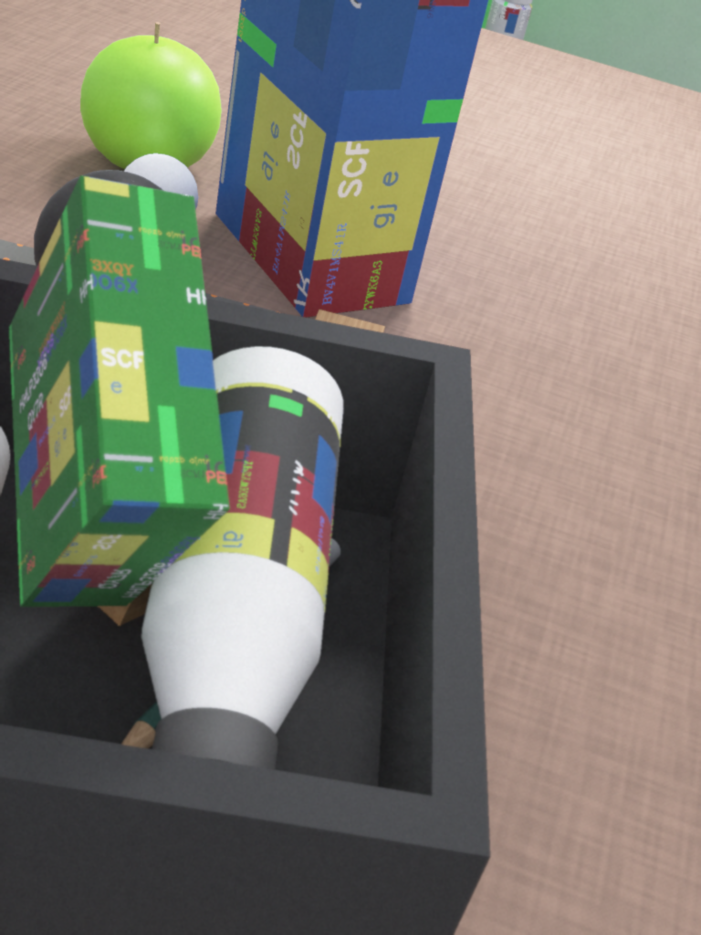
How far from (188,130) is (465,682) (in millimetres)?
402

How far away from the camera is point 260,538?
0.950 ft

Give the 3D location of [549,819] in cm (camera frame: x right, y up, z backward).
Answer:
(6.0, -10.7, -34.2)

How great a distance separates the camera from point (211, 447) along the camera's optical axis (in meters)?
0.259

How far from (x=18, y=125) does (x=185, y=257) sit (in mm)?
417

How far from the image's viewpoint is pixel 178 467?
25.3 centimetres

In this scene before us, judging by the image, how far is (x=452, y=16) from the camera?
470 millimetres

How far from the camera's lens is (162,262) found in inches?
10.74

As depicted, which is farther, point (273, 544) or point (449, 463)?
point (449, 463)

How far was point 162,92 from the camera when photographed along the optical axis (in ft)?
1.883

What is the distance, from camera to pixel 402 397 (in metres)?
0.395

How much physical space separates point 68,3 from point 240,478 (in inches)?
24.78

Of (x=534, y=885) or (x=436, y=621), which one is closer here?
(x=436, y=621)

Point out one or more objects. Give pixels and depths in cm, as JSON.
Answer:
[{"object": "box", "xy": [114, 399], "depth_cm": 25.2}]

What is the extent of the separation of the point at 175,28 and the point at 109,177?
0.395 m

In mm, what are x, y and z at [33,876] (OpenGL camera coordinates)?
(-72, -92, -255)

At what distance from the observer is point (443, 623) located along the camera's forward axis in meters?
0.290
